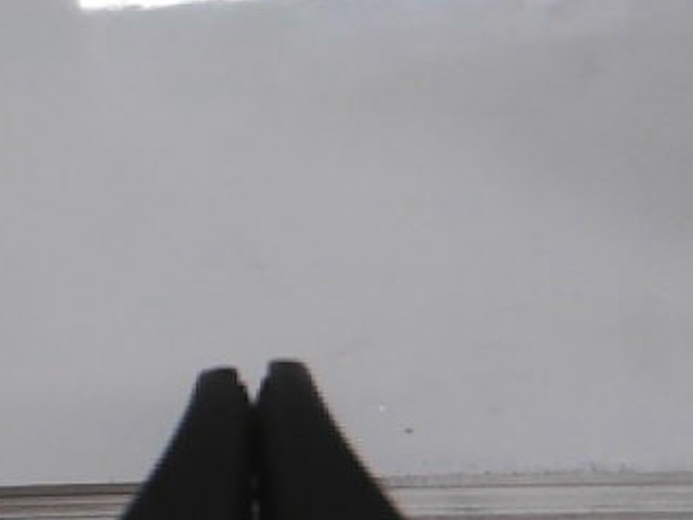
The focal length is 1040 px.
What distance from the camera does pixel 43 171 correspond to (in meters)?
0.283

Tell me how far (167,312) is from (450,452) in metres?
0.081

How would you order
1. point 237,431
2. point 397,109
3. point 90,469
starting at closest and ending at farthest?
point 237,431 → point 90,469 → point 397,109

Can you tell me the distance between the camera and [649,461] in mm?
276

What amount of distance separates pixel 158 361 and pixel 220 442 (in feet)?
0.606

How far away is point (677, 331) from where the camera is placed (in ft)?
0.926

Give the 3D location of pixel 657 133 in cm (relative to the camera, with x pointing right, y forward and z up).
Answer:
(8.4, 29.2, 3.5)

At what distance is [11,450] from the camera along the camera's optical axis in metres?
0.270

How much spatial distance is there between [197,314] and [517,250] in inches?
3.42

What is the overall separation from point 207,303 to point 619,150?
4.68 inches

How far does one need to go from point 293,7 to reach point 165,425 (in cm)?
12.2

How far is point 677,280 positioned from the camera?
0.285 m

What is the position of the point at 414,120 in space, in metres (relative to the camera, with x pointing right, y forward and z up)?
(0.019, 0.290, 0.039)

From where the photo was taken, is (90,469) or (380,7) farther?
(380,7)

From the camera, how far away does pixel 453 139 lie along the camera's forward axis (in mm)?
290

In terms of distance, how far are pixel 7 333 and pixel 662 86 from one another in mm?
190

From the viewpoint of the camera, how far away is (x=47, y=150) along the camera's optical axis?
0.933 feet

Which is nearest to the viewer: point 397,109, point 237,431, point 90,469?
point 237,431

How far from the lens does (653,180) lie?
28.9 cm

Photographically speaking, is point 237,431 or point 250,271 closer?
point 237,431

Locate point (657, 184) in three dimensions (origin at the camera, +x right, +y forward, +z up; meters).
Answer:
(0.083, 0.289, 0.021)

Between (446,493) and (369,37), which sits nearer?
(446,493)

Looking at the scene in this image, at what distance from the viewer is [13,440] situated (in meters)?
0.270
